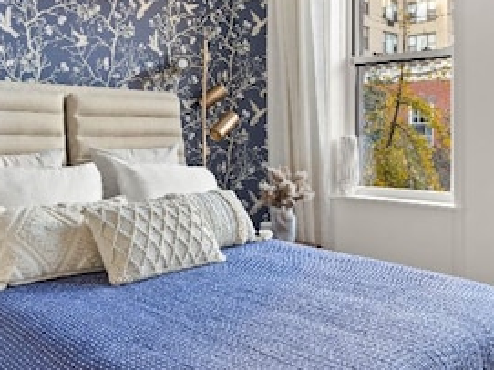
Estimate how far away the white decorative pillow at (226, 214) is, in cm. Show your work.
Edges: (208, 190), (244, 244)
Actual size ≈ 29.6 cm
Size in the image = √((244 - 208)² + (244 - 190)²) = 65 px
Focal length ≈ 600 px
Depth = focal length · actual size / size in the image = 600 · 29.6 / 65 = 273.2 cm
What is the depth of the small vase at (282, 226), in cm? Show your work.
Edges: (284, 206), (284, 241)
Actual size ≈ 19.9 cm
Size in the image = 241 - 206 = 35 px
Depth = focal length · actual size / size in the image = 600 · 19.9 / 35 = 341.1 cm
